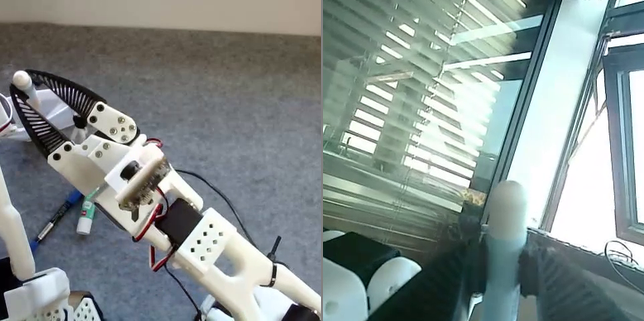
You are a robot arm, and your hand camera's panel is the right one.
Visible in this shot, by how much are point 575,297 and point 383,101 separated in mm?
589

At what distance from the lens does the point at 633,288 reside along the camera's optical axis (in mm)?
440

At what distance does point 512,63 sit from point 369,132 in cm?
31.1

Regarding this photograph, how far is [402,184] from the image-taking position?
667mm

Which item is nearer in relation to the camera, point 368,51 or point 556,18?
point 368,51

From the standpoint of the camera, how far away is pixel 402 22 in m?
0.65

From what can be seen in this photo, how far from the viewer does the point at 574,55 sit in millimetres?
788

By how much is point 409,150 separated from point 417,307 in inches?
23.12

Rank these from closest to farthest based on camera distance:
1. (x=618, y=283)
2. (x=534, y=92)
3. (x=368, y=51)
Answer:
(x=618, y=283) → (x=368, y=51) → (x=534, y=92)

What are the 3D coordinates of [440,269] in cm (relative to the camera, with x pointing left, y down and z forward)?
(1.2, 3.1, 10.9)

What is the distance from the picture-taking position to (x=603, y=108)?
0.84 meters

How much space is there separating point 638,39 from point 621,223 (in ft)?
1.43

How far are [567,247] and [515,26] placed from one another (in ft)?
1.49

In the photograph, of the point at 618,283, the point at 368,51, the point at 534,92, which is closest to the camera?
the point at 618,283

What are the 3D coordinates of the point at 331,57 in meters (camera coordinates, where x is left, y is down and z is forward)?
(0.223, -0.152, 0.592)

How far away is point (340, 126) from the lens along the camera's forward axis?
607 mm

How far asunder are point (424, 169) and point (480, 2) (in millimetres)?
325

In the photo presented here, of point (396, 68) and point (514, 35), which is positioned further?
point (514, 35)

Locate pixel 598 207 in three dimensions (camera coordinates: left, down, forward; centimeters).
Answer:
(-28.1, 11.4, 88.3)

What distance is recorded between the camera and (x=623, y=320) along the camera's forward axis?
0.08m

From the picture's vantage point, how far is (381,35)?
62.9 cm

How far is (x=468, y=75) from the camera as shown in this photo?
0.71 meters

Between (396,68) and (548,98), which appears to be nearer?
(396,68)
